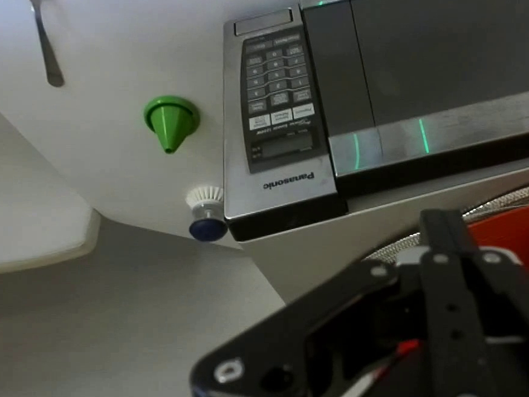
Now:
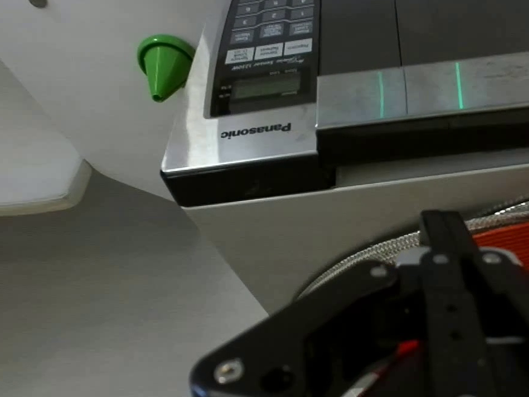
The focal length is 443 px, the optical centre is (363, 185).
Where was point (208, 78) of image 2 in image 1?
[241, 143]
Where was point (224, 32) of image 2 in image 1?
[242, 104]
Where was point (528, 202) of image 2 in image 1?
[484, 205]
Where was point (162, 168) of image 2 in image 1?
[226, 216]
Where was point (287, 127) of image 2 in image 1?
[311, 175]
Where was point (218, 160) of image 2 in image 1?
[267, 205]
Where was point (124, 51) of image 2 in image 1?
[131, 114]
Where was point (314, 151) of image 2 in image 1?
[334, 191]
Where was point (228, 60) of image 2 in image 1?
[251, 127]
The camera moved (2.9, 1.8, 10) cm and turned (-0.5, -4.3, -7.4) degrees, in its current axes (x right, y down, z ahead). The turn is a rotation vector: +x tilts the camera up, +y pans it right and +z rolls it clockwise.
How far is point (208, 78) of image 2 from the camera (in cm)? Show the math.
Match in image 1: (241, 143)
Lens distortion: small
Without the rotation = (241, 143) rotated by (0.5, 4.3, 7.4) degrees = (282, 127)
Disparity in x = 282 − 208 = 74 px
Pixels from centre = 282 − 363 = -81 px
Depth = (focal length × move right − pixels from centre × move ahead) / disparity = (443 × 2.9 − (-81) × 10) / 74 = (1284.7 − (-810)) / 74 = 2094.7 / 74 = 28.3 cm
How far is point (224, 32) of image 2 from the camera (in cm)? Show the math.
Match in image 1: (242, 104)
Lens distortion: small
Without the rotation = (242, 104) rotated by (0.5, 4.3, 7.4) degrees = (288, 89)
Disparity in x = 288 − 224 = 64 px
Pixels from centre = 288 − 363 = -75 px
Depth = (focal length × move right − pixels from centre × move ahead) / disparity = (443 × 2.9 − (-75) × 10) / 64 = (1284.7 − (-750)) / 64 = 2034.7 / 64 = 31.8 cm
